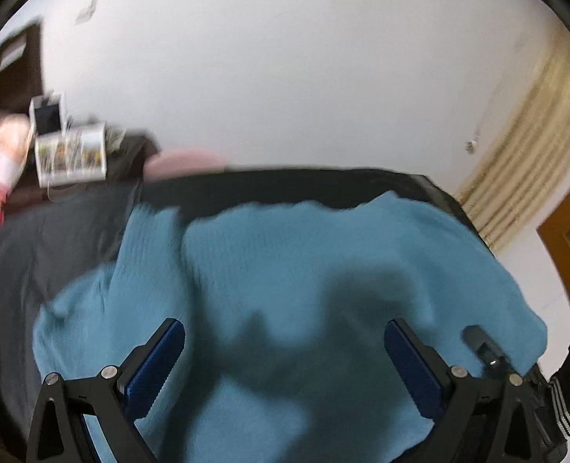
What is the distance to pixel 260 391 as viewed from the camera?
0.456 feet

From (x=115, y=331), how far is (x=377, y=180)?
16.38 inches

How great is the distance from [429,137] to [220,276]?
3.122ft

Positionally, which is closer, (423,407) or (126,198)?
(423,407)

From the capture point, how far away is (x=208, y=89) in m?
0.63

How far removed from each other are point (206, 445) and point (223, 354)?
2.83 inches

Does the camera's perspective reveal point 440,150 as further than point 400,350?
Yes

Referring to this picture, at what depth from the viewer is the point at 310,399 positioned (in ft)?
0.47

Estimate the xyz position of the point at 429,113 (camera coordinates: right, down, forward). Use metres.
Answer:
(0.539, -0.452, 0.698)

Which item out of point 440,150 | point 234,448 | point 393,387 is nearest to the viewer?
point 234,448

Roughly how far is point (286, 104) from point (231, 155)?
27.1cm

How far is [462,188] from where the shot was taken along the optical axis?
91.2 cm

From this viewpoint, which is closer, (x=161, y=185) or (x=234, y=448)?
(x=234, y=448)

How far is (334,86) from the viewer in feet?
2.14

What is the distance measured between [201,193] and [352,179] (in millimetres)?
228

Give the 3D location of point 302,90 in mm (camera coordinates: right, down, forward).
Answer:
(54, -448, 660)

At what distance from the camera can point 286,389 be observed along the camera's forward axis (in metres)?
0.14

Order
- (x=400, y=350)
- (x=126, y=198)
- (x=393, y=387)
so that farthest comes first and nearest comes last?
(x=126, y=198) → (x=393, y=387) → (x=400, y=350)

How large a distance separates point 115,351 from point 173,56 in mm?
768

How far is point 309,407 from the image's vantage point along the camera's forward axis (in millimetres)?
139

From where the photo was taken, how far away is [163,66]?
1.771 ft

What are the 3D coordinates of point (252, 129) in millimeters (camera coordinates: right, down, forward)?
(-107, -346, 757)

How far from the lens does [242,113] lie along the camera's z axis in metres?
0.71
